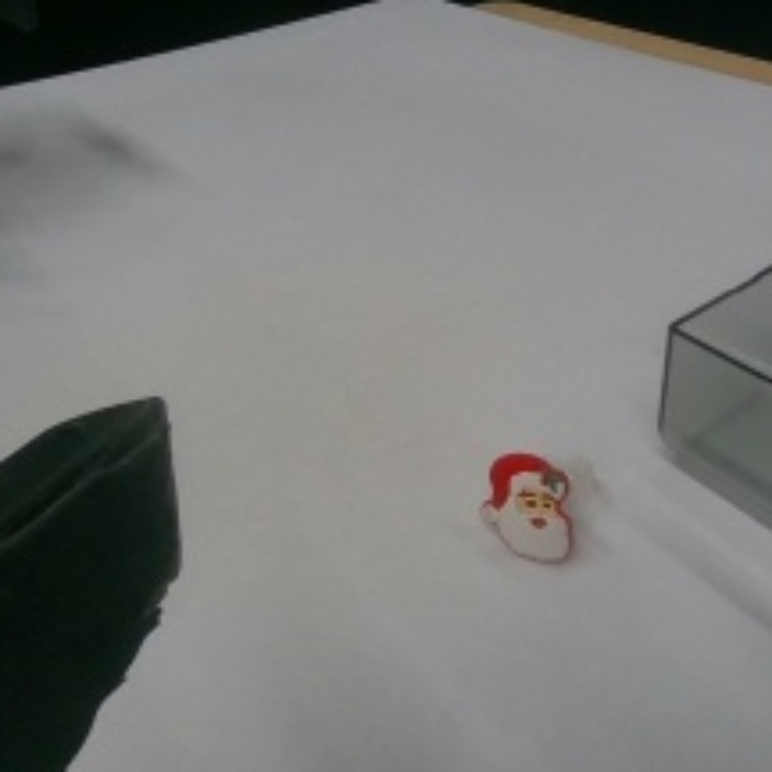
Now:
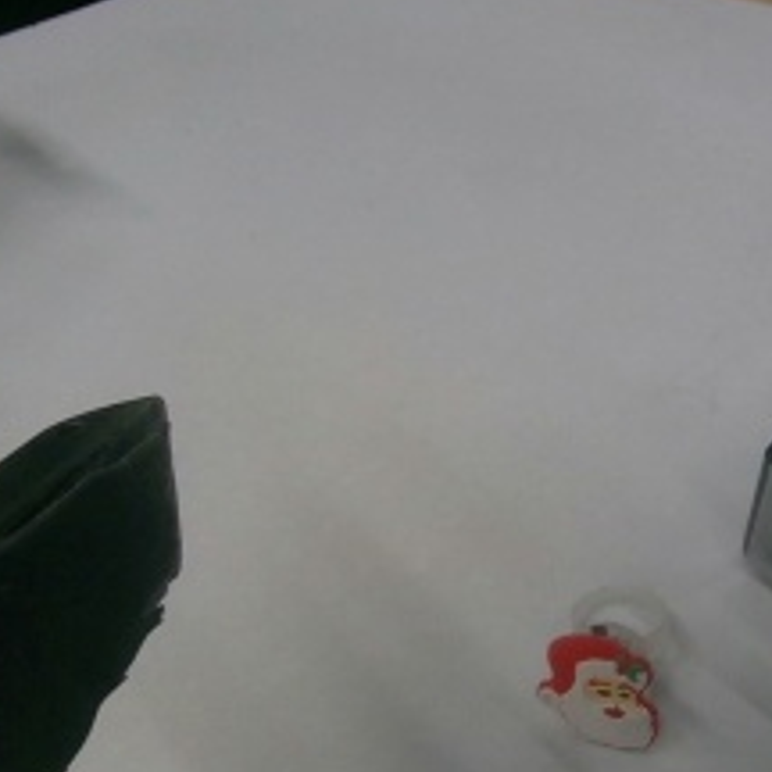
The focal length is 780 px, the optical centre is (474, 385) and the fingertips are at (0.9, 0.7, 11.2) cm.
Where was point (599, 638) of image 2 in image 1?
[529, 455]
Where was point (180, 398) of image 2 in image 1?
[220, 320]
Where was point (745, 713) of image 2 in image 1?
[648, 547]
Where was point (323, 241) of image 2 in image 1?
[352, 223]
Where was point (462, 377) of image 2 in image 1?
[452, 319]
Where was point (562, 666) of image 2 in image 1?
[500, 483]
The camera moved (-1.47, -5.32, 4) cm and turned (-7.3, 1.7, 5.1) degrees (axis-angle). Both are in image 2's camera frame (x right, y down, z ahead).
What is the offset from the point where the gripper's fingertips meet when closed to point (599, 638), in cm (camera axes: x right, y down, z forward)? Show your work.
Same point in image 1: (529, 455)
Lens distortion: small
Without the rotation = (529, 455) rotated by (7.3, -1.7, -5.1) degrees = (507, 351)
Shift in y = 351 - 638 = -287 px
Pixels from centre = 351 - 385 = -34 px
Depth = (focal length * move down - pixels from centre * move ahead) / shift = (780 * (-5.32) - (-34) * 4) / (-287) = (-4149.6 - (-136)) / (-287) = -4013.6 / (-287) = 14.0 cm
Right of the camera = (x - centre x) * depth / focal length = (599 - 474) * 14.0 / 780 = 2.2 cm
Down from the camera = (y - centre y) * depth / focal length = (638 - 385) * 14.0 / 780 = 4.5 cm
Offset = (right, down, depth) - fingertips = (2.2, 4.5, 14.0) - (0.9, 0.7, 11.2) = (1.3, 3.8, 2.8) cm
Is that point where the fingertips would close? no
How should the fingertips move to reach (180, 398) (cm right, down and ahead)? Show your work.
Same point in image 1: (220, 320)
Lens distortion: small
Without the rotation = (220, 320) rotated by (7.3, -1.7, -5.1) degrees = (180, 242)
Shift in y = 242 - 398 = -156 px
Pixels from centre = 242 - 385 = -143 px
Depth = (focal length * move down - pixels from centre * move ahead) / shift = (780 * (-5.32) - (-143) * 4) / (-156) = (-4149.6 - (-572)) / (-156) = -3577.6 / (-156) = 22.9 cm
Right of the camera = (x - centre x) * depth / focal length = (180 - 474) * 22.9 / 780 = -8.6 cm
Down from the camera = (y - centre y) * depth / focal length = (398 - 385) * 22.9 / 780 = 0.4 cm
Offset = (right, down, depth) - fingertips = (-8.6, 0.4, 22.9) - (0.9, 0.7, 11.2) = (-9.5, -0.3, 11.7) cm
Is that point where the fingertips would close? no
